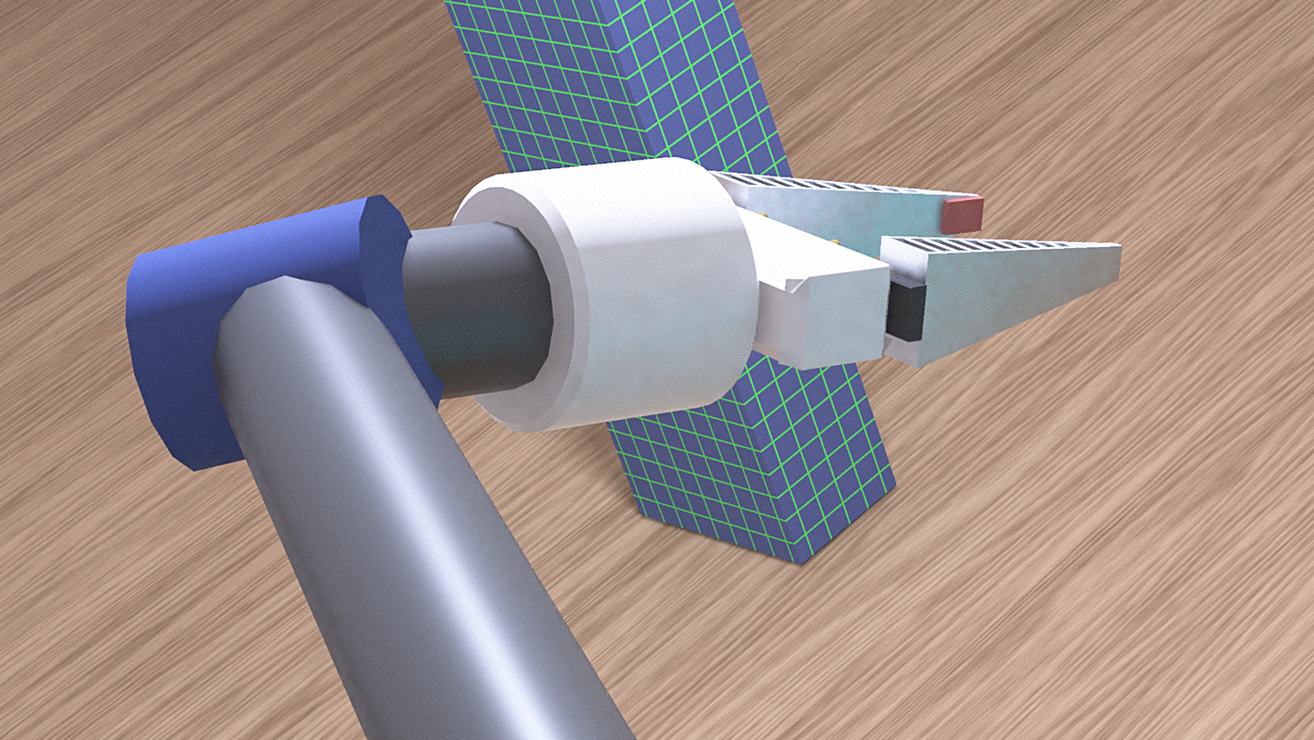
the camera and the point at x=861, y=408 less than 1 meter apart? Reply YES or NO. Answer: NO
How far from the point at x=939, y=243 is the point at x=861, y=408? Report lengths in m. Answer: approximately 1.55 meters
Camera distance of the point at x=222, y=501? Report lengths in m. Answer: approximately 2.89 meters
How far from the camera would you say the point at x=1198, y=461 is? Report lengths in m. Answer: approximately 2.47 meters
How much distance separates the camera from the point at x=1301, y=51? Report lengths in m. Answer: approximately 2.97 meters
